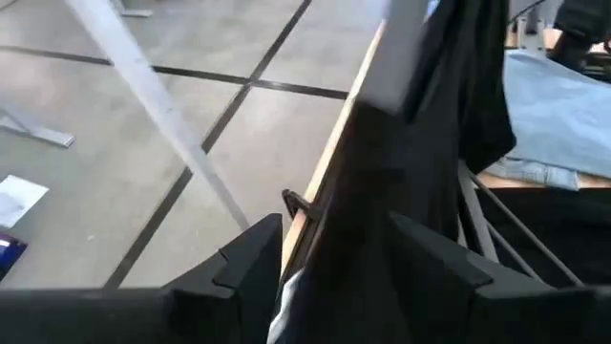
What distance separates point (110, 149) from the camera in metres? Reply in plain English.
Maybe 2.04 metres.
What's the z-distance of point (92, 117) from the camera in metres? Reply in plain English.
Roughly 2.31 metres from the viewpoint.
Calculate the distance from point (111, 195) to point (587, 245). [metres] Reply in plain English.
Approximately 2.06 metres.
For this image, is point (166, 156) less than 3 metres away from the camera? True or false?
True.
